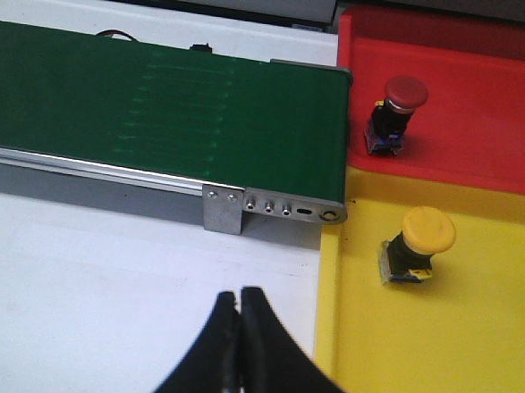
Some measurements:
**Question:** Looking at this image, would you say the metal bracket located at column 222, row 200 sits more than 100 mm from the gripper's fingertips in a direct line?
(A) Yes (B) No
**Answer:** (A)

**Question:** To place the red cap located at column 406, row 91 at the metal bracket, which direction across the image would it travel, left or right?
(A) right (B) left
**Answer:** (B)

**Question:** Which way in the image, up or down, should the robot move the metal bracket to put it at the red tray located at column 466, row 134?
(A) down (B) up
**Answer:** (B)

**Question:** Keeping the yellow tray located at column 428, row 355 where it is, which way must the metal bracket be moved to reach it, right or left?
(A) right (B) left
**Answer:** (A)

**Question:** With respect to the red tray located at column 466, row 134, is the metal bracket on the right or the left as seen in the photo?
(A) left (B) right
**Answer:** (A)

